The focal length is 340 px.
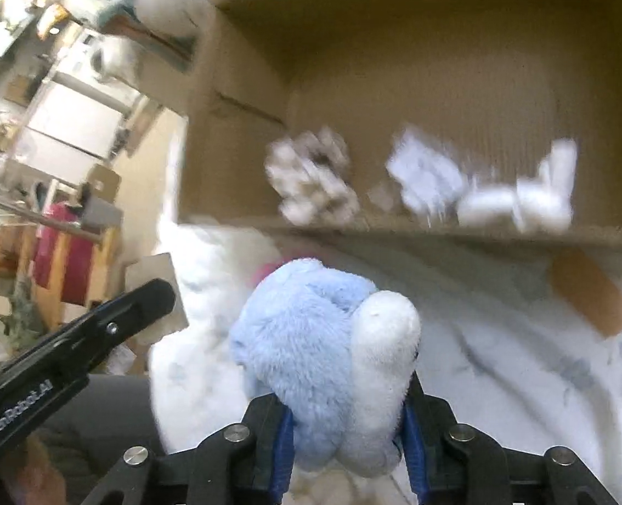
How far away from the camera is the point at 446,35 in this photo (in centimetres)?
19.9

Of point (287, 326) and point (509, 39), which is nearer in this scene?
point (287, 326)

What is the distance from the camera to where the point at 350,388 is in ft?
0.28

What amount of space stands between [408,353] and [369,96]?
0.696 feet

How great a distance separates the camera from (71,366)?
94 millimetres

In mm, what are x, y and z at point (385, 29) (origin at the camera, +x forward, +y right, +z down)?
(229, 55, -186)

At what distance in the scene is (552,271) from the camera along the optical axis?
0.488 feet

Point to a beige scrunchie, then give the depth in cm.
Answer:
[311, 179], 21.7 cm

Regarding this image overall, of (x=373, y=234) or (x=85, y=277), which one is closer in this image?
(x=373, y=234)

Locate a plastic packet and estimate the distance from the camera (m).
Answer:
(427, 176), 0.198 m

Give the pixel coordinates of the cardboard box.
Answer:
(462, 229)

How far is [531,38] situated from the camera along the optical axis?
16.1 cm

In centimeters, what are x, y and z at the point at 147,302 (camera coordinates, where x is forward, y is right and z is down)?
(14.6, -7.8, 2.2)

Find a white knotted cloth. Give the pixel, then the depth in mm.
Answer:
(527,198), 149 mm

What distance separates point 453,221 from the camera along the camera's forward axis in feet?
0.60

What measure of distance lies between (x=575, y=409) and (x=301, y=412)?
0.15 m

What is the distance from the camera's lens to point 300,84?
0.919ft

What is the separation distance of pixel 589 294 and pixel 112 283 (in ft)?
6.24

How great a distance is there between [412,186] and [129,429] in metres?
0.35

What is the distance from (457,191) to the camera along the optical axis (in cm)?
18.2

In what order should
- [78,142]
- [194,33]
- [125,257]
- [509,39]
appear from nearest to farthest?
[509,39] < [194,33] < [125,257] < [78,142]
